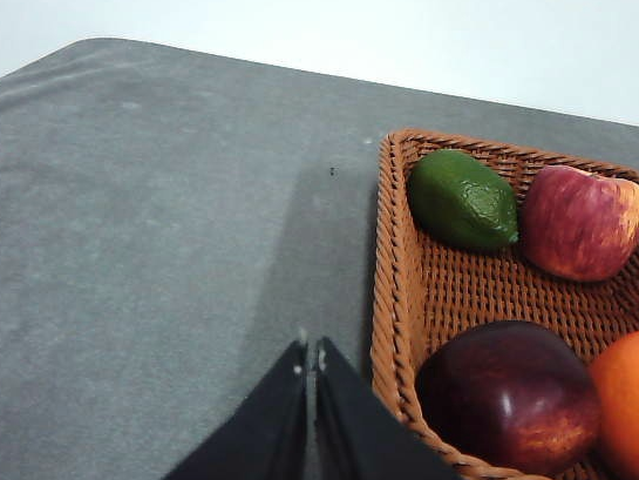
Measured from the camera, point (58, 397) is 241 millimeters away.
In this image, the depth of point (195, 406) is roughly 247 millimeters.
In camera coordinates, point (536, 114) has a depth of 688 millimeters.
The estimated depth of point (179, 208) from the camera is 386 millimeters.
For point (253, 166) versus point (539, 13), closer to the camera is point (253, 166).
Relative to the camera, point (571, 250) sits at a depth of 326 millimeters.
